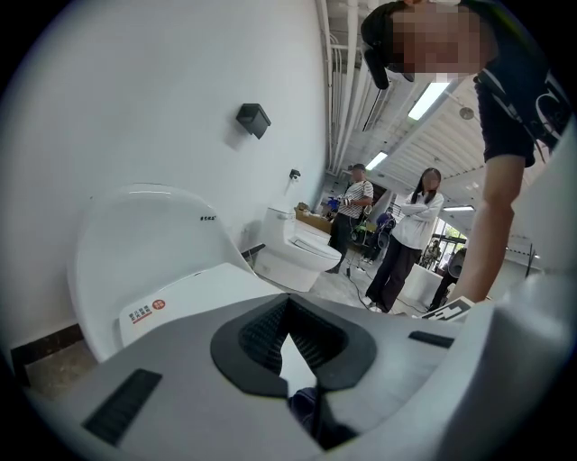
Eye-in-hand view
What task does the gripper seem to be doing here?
Handling or cleaning a toilet

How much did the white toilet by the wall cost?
Can't tell from the photo.

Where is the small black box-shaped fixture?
It is mounted on the white wall.

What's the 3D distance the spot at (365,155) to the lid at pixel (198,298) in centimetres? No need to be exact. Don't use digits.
four hundred sixty-three centimetres

